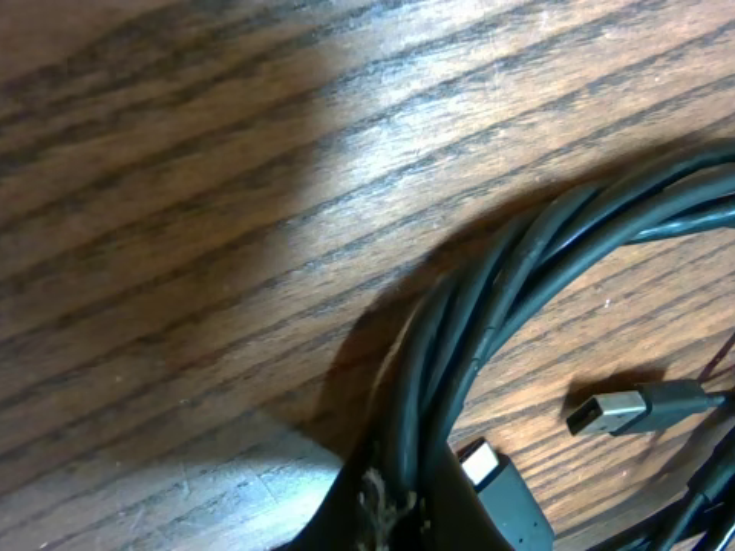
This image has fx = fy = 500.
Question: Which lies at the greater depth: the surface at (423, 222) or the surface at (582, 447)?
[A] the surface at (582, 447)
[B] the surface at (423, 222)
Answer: [A]

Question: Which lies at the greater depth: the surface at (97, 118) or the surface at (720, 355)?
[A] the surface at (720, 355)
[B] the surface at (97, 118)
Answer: [A]

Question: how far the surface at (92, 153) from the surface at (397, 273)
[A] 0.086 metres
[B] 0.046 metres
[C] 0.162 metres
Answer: [B]

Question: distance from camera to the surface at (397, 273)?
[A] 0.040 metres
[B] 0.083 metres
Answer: [B]

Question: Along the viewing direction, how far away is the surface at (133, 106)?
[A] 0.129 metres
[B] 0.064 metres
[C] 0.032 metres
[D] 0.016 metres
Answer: [B]

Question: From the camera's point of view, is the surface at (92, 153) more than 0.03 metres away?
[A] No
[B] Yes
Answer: [B]

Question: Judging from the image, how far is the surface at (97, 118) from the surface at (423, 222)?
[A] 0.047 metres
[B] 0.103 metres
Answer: [A]

